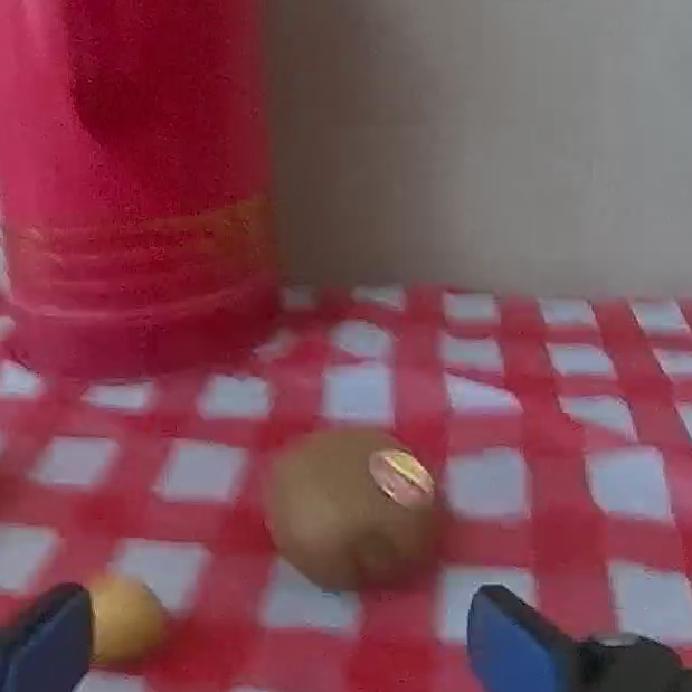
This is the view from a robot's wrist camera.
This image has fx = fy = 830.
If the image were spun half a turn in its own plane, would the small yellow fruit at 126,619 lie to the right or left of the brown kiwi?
right
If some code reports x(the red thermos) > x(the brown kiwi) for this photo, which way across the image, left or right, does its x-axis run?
left
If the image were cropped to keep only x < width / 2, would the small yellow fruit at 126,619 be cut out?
no
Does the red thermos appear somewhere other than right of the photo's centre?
yes
